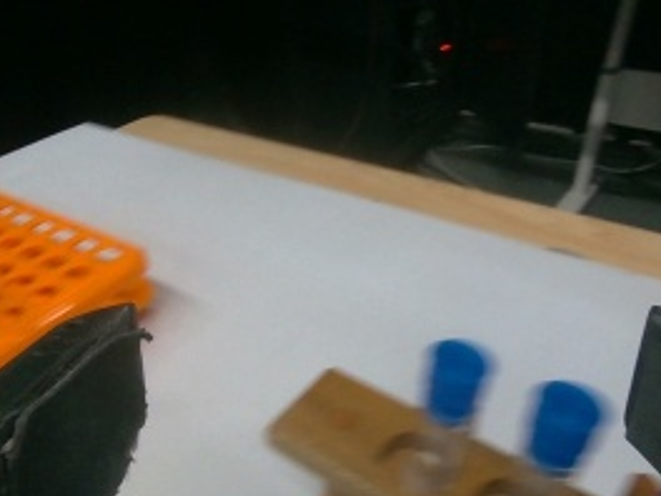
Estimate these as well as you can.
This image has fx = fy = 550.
Across the image, toward the blue-capped test tube at column 456, row 356, which way does the blue cap at column 567, row 414 need to go? Left or right?
A. right B. left
B
The orange rack at column 41, row 269 stays where it is. Does the blue-capped test tube at column 456, row 356 need to be moved left or right to reach it?
A. right B. left
B
is the blue cap at column 567, row 414 down or up from the orange rack at column 41, row 269 in the photo? select one
A. up B. down
B
The blue-capped test tube at column 456, row 356 is where the orange rack at column 41, row 269 needs to go. Does it have to move closer to the camera or farther from the camera?
A. closer B. farther
A
With respect to the blue cap at column 567, row 414, where is the orange rack at column 41, row 269 in depth from the camera: farther or closer?
A. farther B. closer
A
